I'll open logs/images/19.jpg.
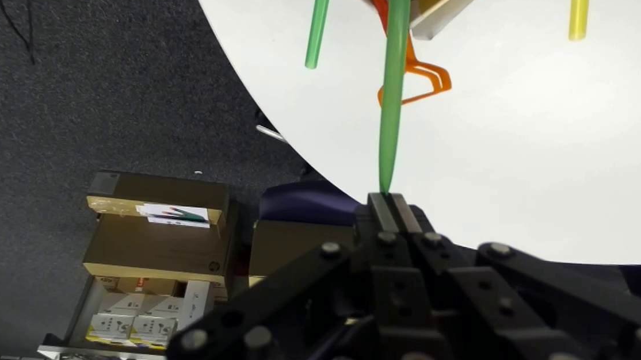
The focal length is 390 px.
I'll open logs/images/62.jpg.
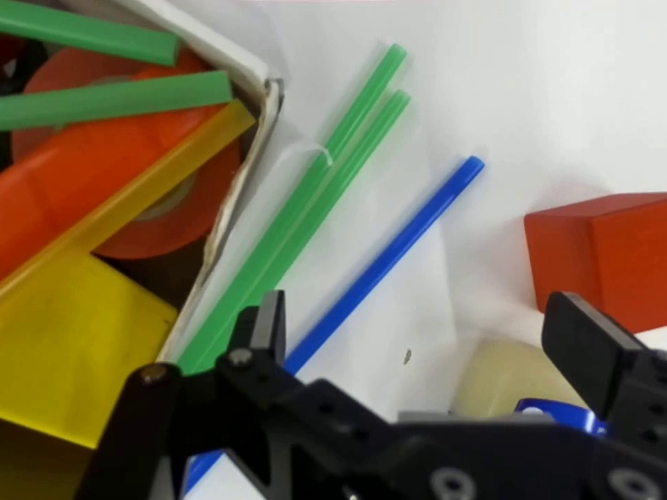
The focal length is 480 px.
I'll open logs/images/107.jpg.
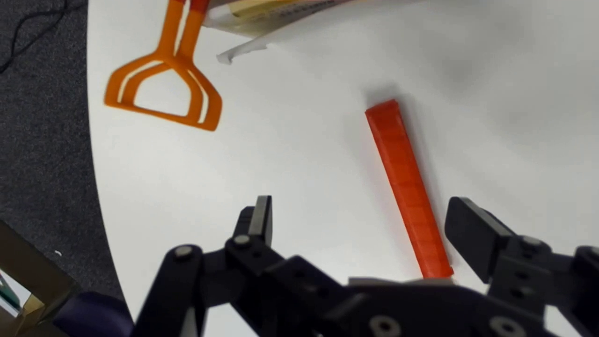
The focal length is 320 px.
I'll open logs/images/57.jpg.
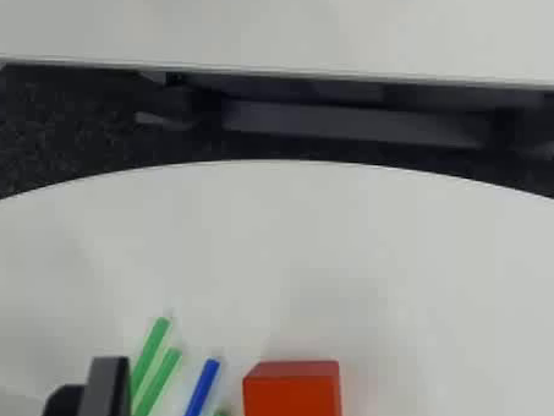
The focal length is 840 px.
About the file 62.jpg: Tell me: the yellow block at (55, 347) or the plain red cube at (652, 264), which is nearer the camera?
The yellow block

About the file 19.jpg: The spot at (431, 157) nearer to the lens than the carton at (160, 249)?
Yes

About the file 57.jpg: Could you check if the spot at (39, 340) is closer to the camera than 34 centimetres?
No

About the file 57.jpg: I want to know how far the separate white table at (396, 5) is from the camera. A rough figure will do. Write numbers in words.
Forty-nine centimetres

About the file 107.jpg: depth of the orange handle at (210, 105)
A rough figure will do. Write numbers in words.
Twelve centimetres

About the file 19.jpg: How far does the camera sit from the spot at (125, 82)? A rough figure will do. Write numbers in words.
One hundred thirty-six centimetres

